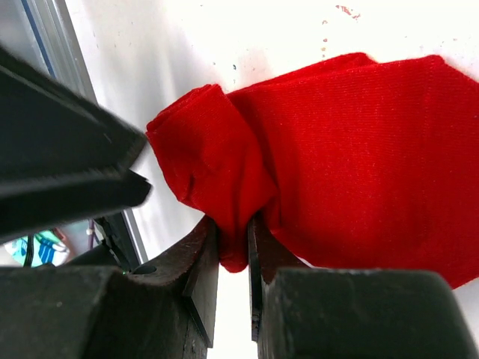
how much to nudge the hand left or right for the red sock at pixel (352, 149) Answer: right 0.042 meters
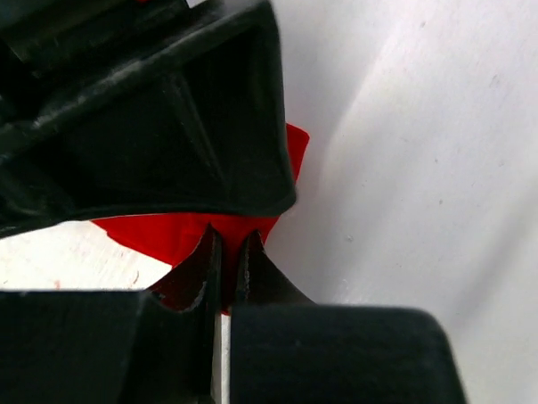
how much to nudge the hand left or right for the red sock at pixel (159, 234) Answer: left 0.039 meters
